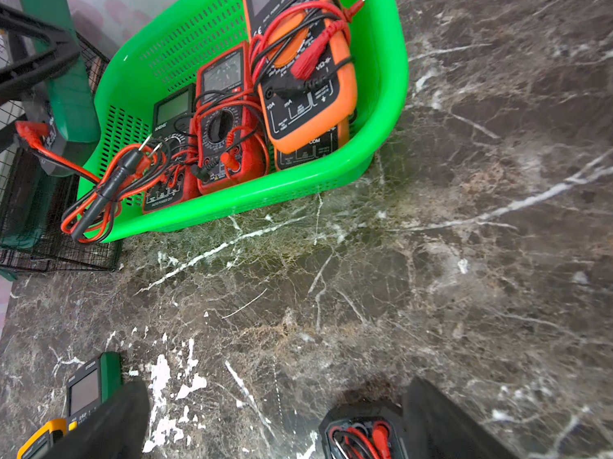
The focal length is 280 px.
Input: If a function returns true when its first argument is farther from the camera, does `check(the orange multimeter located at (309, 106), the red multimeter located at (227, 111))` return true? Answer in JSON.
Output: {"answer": "no"}
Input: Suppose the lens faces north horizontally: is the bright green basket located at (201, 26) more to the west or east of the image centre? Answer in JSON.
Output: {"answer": "west"}
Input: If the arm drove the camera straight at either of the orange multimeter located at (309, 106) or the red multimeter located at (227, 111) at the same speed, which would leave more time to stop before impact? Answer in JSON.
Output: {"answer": "the red multimeter"}
